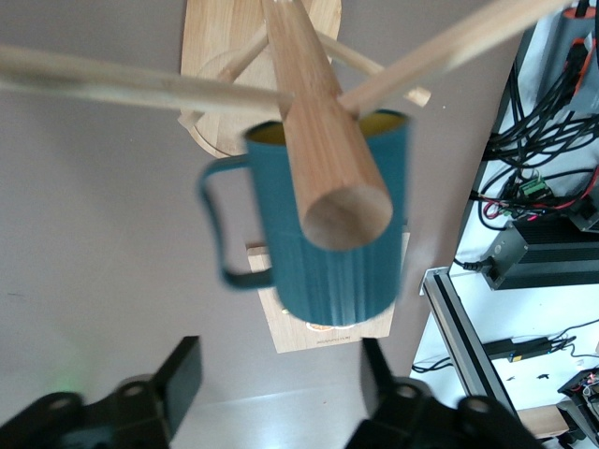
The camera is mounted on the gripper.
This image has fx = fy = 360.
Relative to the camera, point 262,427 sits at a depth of 116.0 cm.
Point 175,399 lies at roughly 12.5 cm from the camera.
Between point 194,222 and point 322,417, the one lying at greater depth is point 322,417.
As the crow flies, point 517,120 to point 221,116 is 32.4 cm.
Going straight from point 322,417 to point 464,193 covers 95.1 cm.
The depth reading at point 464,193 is 50.8 cm.
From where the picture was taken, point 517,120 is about 40.2 cm away.
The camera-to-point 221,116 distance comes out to 36.7 cm.
